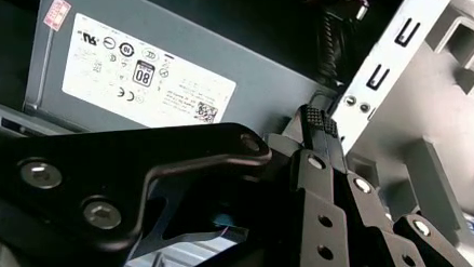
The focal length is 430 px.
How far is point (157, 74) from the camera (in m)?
0.20
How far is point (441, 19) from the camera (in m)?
0.31
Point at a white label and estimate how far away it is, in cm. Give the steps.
Location: (118, 72)
Opposite edges: (69, 52), (221, 117)
Apparent span = sqrt((221 - 69)^2 + (117 - 52)^2) = 165 px
True span: about 7.7 cm
Depth = focal length * true span / apparent span = 430 * 7.7 / 165 = 20.1 cm
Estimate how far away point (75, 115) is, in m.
0.22
